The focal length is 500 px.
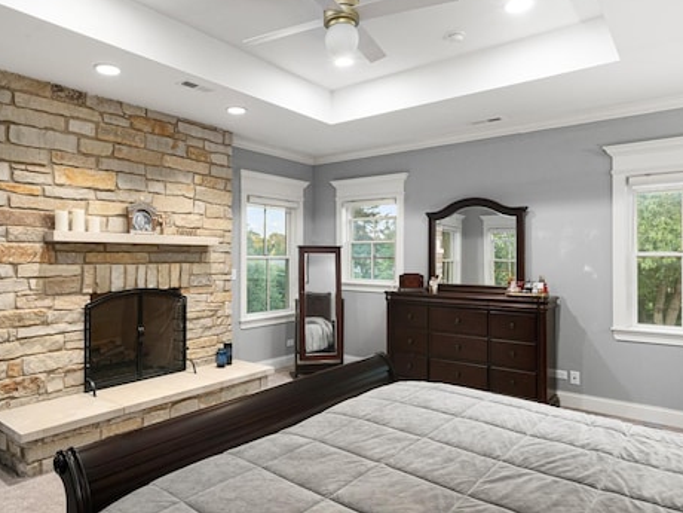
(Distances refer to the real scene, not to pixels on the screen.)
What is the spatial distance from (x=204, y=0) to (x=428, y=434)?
8.98 feet

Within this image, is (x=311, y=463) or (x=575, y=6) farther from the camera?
(x=575, y=6)

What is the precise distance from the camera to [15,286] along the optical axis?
325 centimetres

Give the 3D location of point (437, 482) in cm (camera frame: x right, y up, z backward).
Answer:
(28, -68, -151)

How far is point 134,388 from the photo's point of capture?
379 cm

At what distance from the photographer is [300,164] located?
618 cm

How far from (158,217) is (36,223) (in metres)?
1.00

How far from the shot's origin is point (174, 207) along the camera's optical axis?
14.4ft

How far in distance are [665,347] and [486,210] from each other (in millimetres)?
1850

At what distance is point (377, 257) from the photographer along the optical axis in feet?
19.2

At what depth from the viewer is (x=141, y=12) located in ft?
10.0

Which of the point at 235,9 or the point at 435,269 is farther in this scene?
the point at 435,269

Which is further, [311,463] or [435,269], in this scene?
[435,269]

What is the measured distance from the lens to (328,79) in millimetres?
4405

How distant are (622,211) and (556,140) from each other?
2.78ft

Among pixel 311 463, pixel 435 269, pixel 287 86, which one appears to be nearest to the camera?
pixel 311 463

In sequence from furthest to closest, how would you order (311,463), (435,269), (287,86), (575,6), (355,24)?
(435,269) > (287,86) > (575,6) > (355,24) > (311,463)

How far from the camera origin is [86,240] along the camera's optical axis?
349 cm

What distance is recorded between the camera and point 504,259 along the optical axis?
4882 mm

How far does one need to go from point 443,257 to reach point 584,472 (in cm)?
376

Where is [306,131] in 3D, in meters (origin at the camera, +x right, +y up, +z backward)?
(-0.35, 1.23, -4.99)

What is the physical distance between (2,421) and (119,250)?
1.49 m

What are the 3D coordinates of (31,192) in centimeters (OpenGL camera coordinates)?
(-218, 45, -338)
